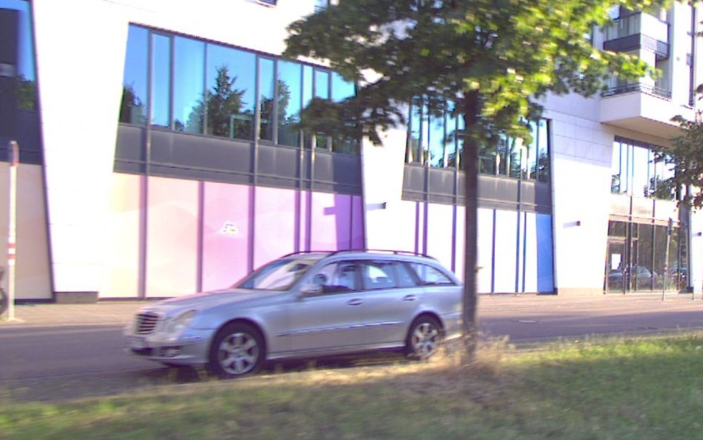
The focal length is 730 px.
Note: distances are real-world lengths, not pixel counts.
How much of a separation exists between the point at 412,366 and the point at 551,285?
869 inches

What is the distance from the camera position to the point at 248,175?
21130 mm

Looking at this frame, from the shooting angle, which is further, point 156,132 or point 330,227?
point 330,227

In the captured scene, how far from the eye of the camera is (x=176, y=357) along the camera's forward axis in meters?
7.93

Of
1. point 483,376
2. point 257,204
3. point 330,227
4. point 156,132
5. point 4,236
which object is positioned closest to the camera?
point 483,376

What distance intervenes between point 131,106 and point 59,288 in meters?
26.6

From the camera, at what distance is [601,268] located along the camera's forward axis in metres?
30.9

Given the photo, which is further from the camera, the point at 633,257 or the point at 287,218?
the point at 633,257

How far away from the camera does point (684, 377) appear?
26.0 ft

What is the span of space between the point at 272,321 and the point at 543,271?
22.2 meters

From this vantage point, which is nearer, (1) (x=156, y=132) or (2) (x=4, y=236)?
(2) (x=4, y=236)

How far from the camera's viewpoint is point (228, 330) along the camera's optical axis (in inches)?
317

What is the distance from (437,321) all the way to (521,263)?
1884cm

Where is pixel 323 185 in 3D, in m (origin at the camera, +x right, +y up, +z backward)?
(-0.84, 0.98, -22.62)

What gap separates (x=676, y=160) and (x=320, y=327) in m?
9.96

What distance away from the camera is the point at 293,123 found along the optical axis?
274 inches

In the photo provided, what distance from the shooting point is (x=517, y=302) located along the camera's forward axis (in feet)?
73.6

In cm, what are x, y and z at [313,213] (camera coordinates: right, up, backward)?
(-111, 18, -2242)

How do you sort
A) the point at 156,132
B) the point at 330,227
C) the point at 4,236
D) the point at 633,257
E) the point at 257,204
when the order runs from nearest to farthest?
the point at 4,236 < the point at 156,132 < the point at 257,204 < the point at 330,227 < the point at 633,257

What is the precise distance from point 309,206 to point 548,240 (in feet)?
37.7

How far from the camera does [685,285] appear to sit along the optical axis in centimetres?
3552

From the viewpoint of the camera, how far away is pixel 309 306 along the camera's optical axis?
8.76 metres

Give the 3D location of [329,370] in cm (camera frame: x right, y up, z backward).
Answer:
(-24, -160, -801)
